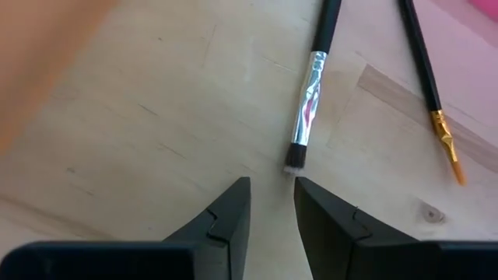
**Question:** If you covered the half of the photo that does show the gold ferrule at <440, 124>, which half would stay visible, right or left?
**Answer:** Left

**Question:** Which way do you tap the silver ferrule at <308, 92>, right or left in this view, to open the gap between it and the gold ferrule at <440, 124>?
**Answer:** Left

